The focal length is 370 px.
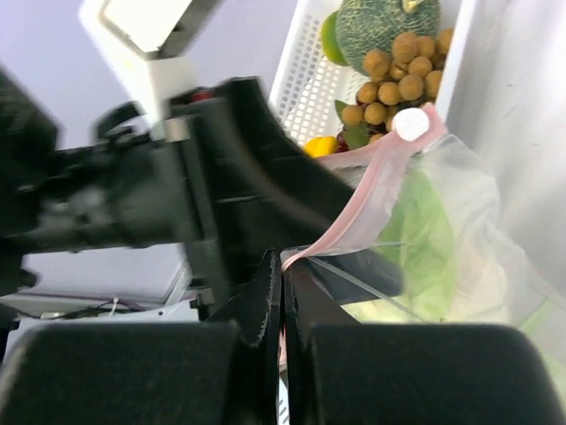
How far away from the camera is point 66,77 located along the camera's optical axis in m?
0.507

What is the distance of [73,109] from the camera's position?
0.533 meters

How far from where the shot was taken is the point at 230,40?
58.0 cm

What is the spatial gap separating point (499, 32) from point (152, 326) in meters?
0.502

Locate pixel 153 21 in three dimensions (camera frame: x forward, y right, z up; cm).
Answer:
(14.4, -5.1, 7.5)

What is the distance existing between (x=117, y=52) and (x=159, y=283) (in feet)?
2.370

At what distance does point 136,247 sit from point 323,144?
0.343 meters

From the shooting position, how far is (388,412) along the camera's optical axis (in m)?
0.030

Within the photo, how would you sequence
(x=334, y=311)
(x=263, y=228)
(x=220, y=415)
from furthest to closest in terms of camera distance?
(x=263, y=228) → (x=334, y=311) → (x=220, y=415)

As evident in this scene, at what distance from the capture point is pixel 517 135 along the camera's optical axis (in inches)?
14.73

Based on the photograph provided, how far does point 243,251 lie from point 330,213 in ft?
0.139

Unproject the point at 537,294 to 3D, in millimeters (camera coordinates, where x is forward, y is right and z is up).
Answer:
(324, 226, -72)

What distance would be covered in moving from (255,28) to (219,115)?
0.511m

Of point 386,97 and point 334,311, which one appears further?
point 386,97

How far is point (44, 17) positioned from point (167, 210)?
447mm

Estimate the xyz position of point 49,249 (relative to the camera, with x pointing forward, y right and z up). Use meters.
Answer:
(0.196, -0.123, -0.020)

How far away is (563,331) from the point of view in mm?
312

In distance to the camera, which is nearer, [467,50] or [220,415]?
[220,415]

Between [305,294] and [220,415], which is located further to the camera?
[305,294]

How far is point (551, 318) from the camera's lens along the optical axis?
319mm

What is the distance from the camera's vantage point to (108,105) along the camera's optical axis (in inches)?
21.73

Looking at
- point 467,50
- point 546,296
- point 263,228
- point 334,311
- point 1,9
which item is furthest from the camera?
point 1,9

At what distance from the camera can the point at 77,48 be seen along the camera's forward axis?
19.43 inches
